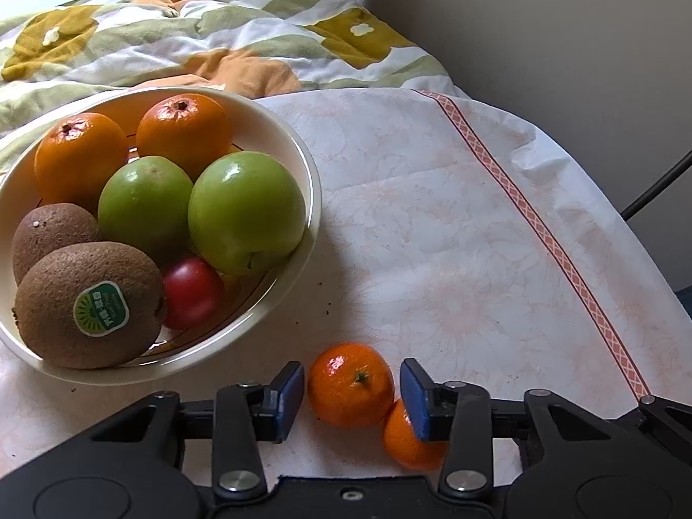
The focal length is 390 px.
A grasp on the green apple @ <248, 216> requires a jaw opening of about 5 centimeters.
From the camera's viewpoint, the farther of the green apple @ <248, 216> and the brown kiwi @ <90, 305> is the green apple.
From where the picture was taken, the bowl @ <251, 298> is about 17 centimeters away.
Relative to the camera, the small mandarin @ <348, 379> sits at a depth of 16 centimeters.
